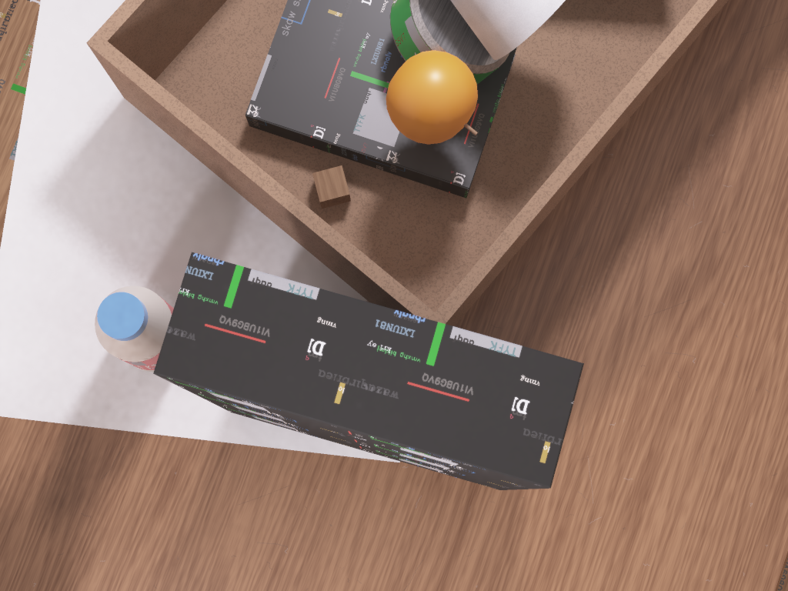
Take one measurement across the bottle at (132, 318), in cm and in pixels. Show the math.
Actual size ≈ 5.0 cm
Edge pixels: (119, 359), (142, 287)
Size in pixels = √((142 − 119)² + (359 − 287)²) = 76 px
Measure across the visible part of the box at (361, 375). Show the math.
Actual size ≈ 20.0 cm
Edge pixels: (170, 321), (565, 433)
Size in pixels = √((565 − 170)² + (433 − 321)²) = 411 px
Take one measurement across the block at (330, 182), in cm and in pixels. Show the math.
Actual size ≈ 2.5 cm
Edge pixels: (327, 169), (336, 204)
Size in pixels = √((336 − 327)² + (204 − 169)²) = 36 px
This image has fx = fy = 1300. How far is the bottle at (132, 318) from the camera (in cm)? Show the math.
Distance = focal length × actual size ÷ size in pixels = 1300 × 5.0 ÷ 76 = 85.5 cm
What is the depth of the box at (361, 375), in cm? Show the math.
Distance = focal length × actual size ÷ size in pixels = 1300 × 20.0 ÷ 411 = 63.3 cm
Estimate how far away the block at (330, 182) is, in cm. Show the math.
Distance = focal length × actual size ÷ size in pixels = 1300 × 2.5 ÷ 36 = 90.3 cm
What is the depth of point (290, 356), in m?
0.634
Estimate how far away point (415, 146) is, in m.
0.934
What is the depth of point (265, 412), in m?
0.729
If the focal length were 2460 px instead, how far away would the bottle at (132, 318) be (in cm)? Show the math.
Distance = focal length × actual size ÷ size in pixels = 2460 × 5.0 ÷ 76 = 161.8 cm
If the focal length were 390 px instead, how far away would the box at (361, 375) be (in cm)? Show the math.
Distance = focal length × actual size ÷ size in pixels = 390 × 20.0 ÷ 411 = 19.0 cm
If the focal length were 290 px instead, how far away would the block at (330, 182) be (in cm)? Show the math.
Distance = focal length × actual size ÷ size in pixels = 290 × 2.5 ÷ 36 = 20.1 cm
